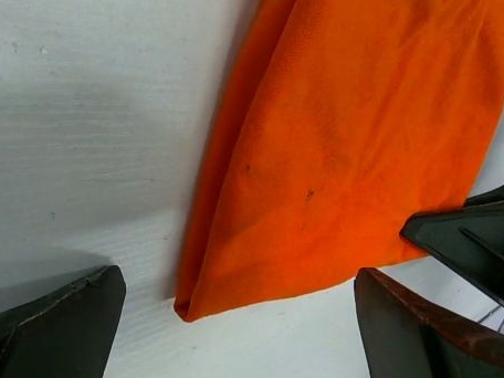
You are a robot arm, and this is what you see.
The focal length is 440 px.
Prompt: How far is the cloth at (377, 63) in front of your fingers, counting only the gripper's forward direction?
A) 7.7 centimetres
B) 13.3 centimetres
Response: A

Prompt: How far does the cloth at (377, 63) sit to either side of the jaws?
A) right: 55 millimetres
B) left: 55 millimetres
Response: A

